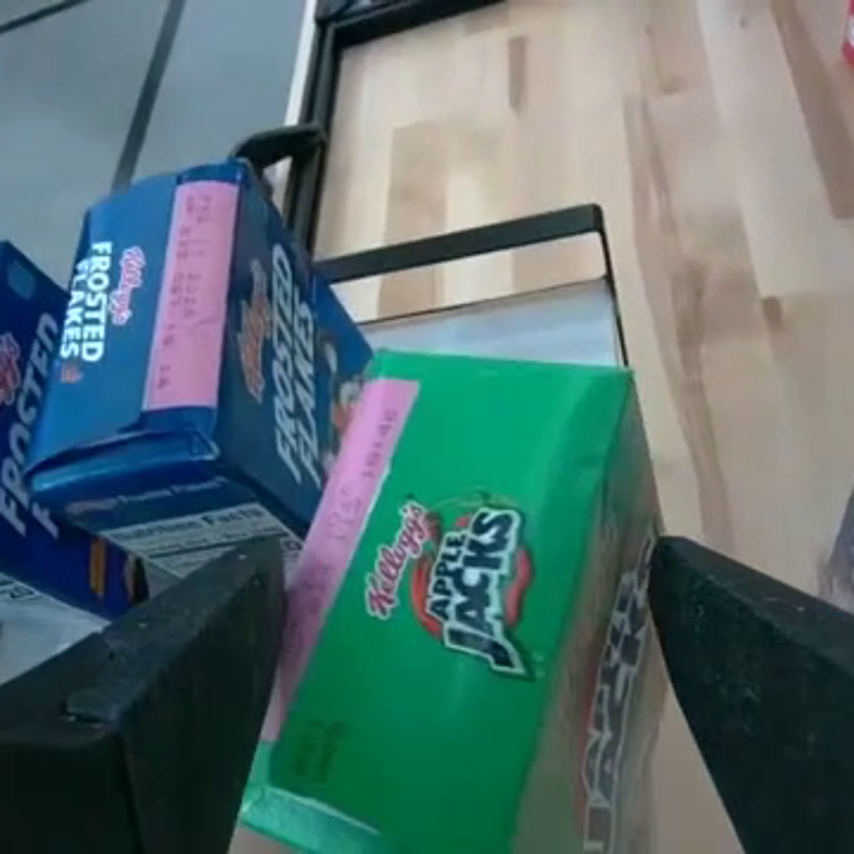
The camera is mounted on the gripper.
Determine the axial distance between the fingertips and the small blue printed-cardboard cereal box at pixel (212, 352).
A. 1.7 centimetres
B. 7.6 centimetres
C. 3.5 centimetres
C. 3.5 centimetres
Say the move that gets the fingers lined up with the small blue printed-cardboard cereal box at pixel (212, 352).
A. 4.3 centimetres to the right; 2.3 centimetres up
B. 4.3 centimetres to the left; 2.3 centimetres up
C. 4.3 centimetres to the left; 2.3 centimetres down
D. 4.3 centimetres to the right; 2.3 centimetres down
B. 4.3 centimetres to the left; 2.3 centimetres up
Looking at the image, how far left or right of the fingertips is the green cereal box at pixel (459, 731)?
0.3 centimetres to the left
